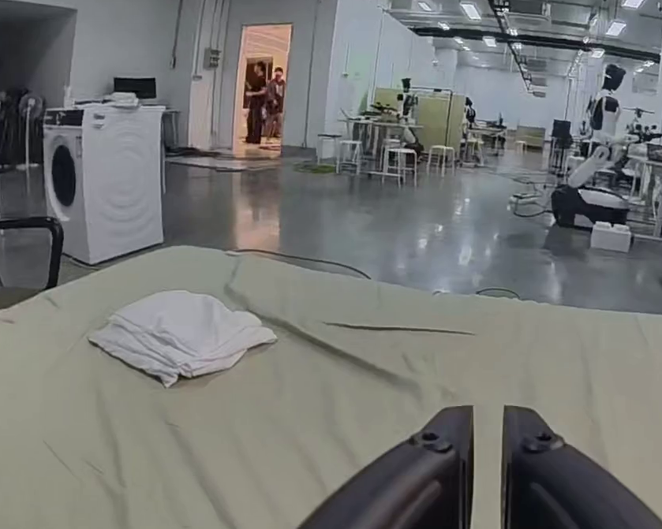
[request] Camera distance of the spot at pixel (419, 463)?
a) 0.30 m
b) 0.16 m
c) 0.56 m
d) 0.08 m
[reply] d
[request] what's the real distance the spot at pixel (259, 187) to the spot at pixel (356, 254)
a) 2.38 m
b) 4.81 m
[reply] a
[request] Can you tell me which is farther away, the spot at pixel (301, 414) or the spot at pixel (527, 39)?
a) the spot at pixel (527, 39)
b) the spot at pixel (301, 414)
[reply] a
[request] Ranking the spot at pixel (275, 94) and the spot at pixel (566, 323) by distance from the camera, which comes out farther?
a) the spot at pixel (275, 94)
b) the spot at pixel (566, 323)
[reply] a
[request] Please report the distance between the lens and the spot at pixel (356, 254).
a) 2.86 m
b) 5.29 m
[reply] a
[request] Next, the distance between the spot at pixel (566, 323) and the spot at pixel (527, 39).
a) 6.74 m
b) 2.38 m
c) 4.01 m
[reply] a
